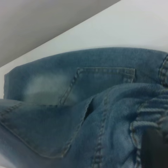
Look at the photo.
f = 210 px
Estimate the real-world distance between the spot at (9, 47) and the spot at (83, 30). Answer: Approx. 31.8 centimeters.
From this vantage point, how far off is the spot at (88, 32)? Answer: Approx. 37.6 centimeters.
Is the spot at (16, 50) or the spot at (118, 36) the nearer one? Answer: The spot at (118, 36).
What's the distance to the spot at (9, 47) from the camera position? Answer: Approx. 62.2 centimeters.
